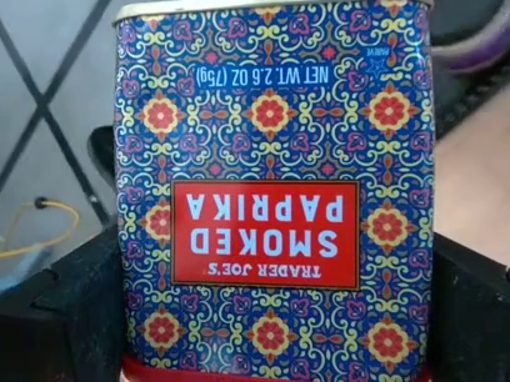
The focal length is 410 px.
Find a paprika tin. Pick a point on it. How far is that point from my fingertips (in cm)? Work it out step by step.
Where the fingertips would meet: at (263, 232), depth ≈ 11.0 cm
Paprika tin: at (275, 184), depth ≈ 7.8 cm
Forward = object depth - fingertip depth = 7.8 - 11.0 = -3.2 cm
Right of the fingertips ≈ -0.1 cm
Down from the fingertips ≈ -1.5 cm
Total distance = √(forward² + right² + down²) = √((-3.2)² + (-0.1)² + (-1.5)²) = 3.5 cm
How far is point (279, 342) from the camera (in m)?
0.08
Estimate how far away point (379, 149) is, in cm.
7.4
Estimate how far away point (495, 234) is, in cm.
22.7
